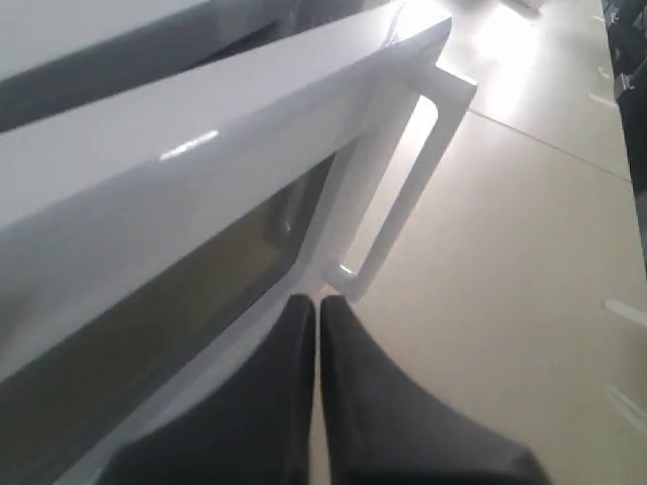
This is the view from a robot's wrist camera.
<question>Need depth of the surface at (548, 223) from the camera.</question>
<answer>about 59.6 cm</answer>
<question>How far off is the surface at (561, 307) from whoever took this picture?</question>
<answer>about 49.8 cm</answer>
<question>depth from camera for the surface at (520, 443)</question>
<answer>about 37.9 cm</answer>
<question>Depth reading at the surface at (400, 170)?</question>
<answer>about 60.0 cm</answer>
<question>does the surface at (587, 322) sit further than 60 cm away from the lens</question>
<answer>no</answer>
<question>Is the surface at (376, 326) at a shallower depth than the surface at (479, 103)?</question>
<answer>yes</answer>
